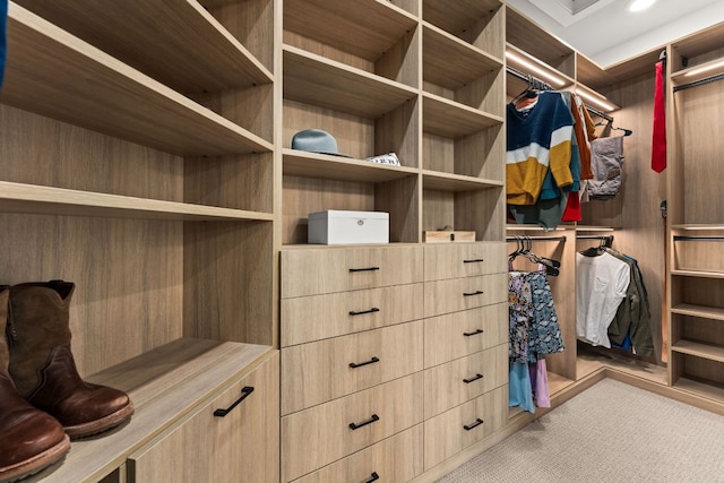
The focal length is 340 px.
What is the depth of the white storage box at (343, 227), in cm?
143.4
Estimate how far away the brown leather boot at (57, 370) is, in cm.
64.9
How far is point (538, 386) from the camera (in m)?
1.977
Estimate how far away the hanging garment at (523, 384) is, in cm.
195.4
